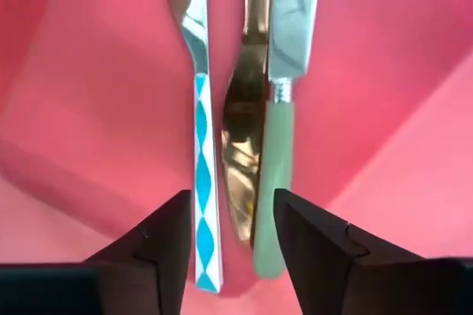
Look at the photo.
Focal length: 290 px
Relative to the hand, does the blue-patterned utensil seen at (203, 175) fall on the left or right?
left
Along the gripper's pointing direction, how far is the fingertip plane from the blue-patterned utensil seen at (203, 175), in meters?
0.031
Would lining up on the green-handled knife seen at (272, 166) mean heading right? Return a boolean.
True
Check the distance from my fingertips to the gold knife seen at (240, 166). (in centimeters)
3.3
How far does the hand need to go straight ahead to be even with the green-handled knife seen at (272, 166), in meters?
0.029
